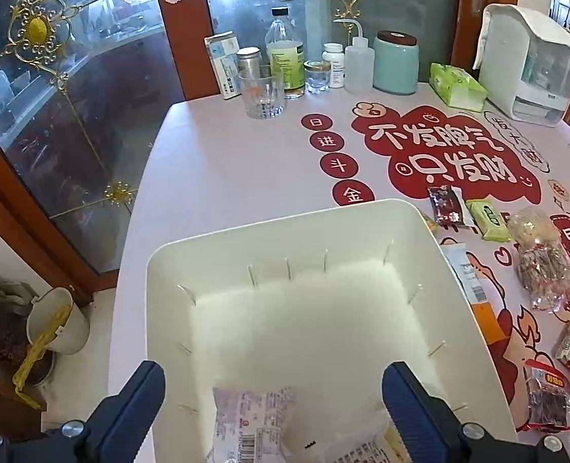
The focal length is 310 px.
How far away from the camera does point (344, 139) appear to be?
498 mm

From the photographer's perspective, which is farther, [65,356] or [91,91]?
[65,356]

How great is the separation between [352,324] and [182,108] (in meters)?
0.576

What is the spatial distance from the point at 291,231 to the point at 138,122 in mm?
656

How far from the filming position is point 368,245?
311mm

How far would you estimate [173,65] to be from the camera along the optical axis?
0.629 metres

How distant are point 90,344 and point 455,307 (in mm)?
1279

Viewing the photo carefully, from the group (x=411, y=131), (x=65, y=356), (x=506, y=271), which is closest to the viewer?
(x=506, y=271)

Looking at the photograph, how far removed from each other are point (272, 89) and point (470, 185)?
37.6cm

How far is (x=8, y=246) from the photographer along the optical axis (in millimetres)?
795

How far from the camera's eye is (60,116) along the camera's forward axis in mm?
633

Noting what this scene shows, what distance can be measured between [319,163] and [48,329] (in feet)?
3.718

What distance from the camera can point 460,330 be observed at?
21.0 centimetres

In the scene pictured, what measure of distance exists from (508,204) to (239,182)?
41.1 cm

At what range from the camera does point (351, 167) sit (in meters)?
0.446

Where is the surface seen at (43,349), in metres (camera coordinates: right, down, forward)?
(-0.894, 0.394, 0.836)

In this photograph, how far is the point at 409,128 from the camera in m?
0.523

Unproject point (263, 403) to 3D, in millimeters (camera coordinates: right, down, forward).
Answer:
(-16, 130, 211)

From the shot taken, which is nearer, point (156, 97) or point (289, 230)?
point (289, 230)

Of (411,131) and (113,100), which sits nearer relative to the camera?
(411,131)

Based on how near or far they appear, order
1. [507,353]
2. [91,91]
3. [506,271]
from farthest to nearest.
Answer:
[91,91] > [506,271] > [507,353]

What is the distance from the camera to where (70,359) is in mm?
972

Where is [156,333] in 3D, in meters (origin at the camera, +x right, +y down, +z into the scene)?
(-0.100, 0.076, 0.218)
